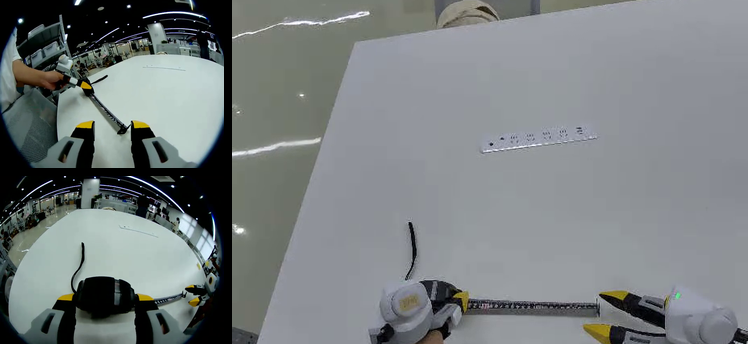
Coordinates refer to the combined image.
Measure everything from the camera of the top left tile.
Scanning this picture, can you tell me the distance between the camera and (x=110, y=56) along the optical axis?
5086 mm

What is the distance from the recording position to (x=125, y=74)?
439mm

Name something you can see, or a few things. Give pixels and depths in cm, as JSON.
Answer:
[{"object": "bent hook", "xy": [122, 130], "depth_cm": 12.3}]

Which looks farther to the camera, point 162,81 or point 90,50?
point 90,50

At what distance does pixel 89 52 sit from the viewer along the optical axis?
527.9cm

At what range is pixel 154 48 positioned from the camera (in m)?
4.073

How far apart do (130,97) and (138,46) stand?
6.234 m

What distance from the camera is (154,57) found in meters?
0.684

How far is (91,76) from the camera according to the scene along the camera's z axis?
684mm

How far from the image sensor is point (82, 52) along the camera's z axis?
512.8 centimetres

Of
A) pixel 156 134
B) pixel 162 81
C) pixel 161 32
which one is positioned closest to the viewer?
pixel 156 134

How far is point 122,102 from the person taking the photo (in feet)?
0.727

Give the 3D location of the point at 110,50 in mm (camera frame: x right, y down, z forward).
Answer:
(-251, -2847, 5351)

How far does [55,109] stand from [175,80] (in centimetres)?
59.4

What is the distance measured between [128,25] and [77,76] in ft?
16.557

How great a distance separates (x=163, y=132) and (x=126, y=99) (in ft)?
0.492

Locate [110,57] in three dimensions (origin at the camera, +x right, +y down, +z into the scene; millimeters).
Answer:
(-208, -2137, 5145)

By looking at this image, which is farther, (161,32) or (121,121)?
(161,32)
